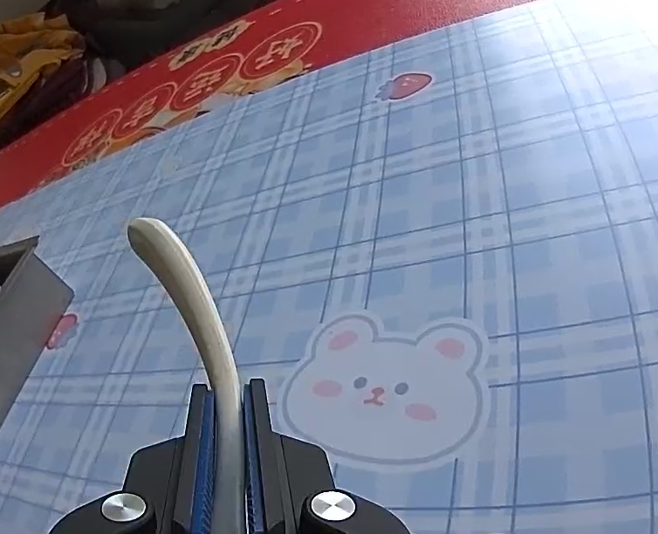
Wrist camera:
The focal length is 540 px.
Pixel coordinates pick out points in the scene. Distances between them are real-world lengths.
[request] Say how far the spot at (465, 232) is from the spot at (148, 387). No need to be exact.
[reply] 133mm
[request] Say how far the spot at (355, 394) is from the spot at (503, 507). No need to be exact.
[reply] 58mm
[request] Say how far the spot at (121, 314) is from the spot at (332, 161). No need to be exact.
[reply] 124mm
